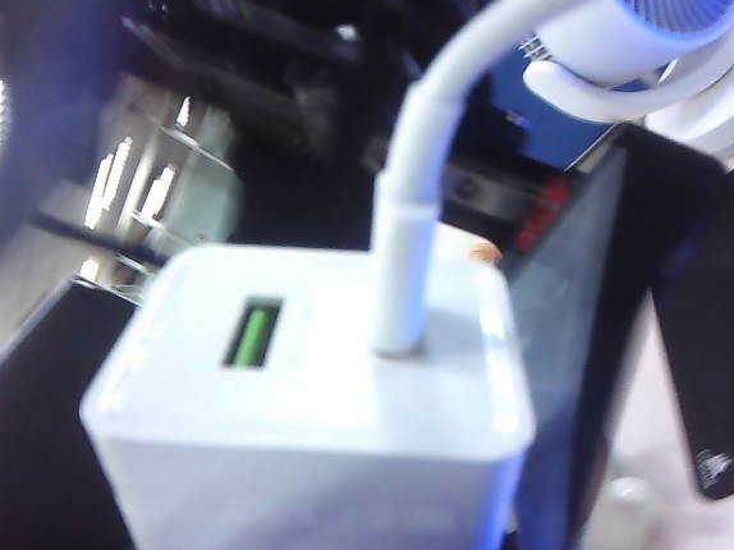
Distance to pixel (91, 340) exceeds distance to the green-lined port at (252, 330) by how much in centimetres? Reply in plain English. Pixel (91, 340) sits 38.2 centimeters further back.
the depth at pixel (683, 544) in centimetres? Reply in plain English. Estimated at 42.6 centimeters.
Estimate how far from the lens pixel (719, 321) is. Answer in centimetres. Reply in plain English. Somewhere near 49.9 centimeters.
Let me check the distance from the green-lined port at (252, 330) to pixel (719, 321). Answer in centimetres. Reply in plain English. Somewhere around 53.3 centimeters.
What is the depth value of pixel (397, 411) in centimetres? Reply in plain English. The depth is 6.7 centimeters.
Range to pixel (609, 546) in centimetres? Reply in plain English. Roughly 44.0 centimeters from the viewpoint.
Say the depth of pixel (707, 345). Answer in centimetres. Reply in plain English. Maybe 49.7 centimeters.
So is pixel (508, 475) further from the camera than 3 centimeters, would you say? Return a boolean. True
